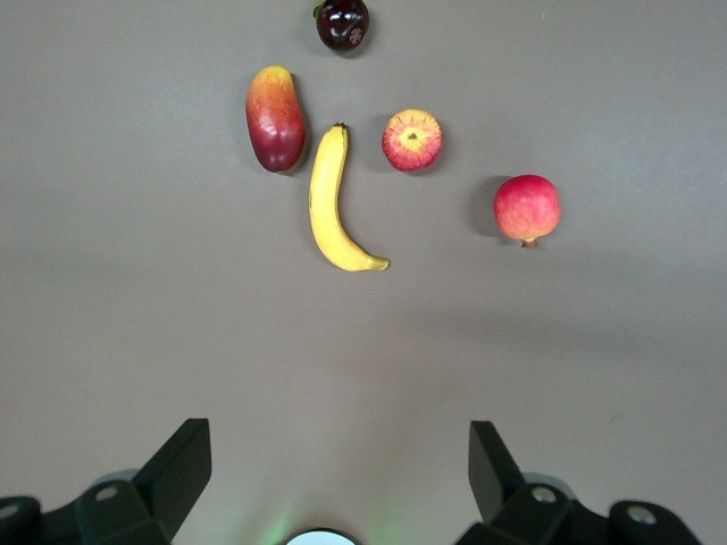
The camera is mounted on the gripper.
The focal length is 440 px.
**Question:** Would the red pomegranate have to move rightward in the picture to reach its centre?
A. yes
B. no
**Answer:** B. no

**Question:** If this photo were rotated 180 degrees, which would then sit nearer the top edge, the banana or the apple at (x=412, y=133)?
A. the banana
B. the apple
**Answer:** A. the banana

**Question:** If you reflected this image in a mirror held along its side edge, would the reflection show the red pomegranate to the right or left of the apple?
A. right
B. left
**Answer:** B. left

